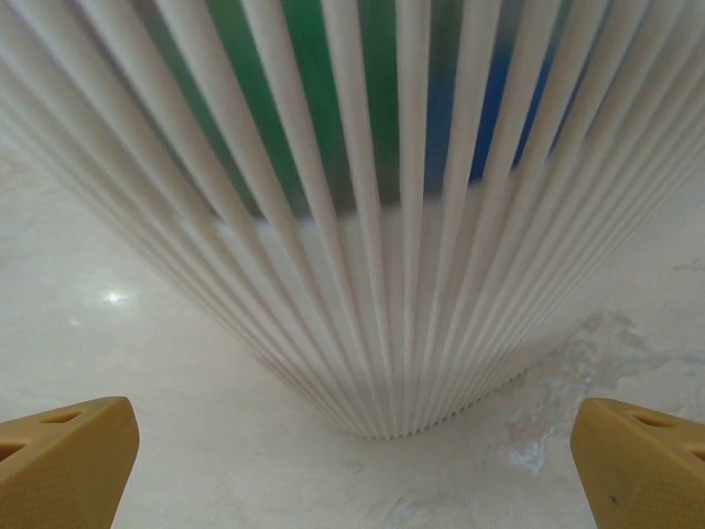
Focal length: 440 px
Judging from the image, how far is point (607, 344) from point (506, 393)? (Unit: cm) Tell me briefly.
roughly 6.5 centimeters

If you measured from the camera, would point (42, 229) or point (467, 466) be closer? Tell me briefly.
Going with point (467, 466).

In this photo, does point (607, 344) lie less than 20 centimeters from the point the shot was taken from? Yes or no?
no

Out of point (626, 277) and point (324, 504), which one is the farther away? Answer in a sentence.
Point (626, 277) is more distant.

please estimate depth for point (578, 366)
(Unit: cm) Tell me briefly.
Around 23.6 centimeters.

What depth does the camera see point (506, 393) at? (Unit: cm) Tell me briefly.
Roughly 23.3 centimeters.

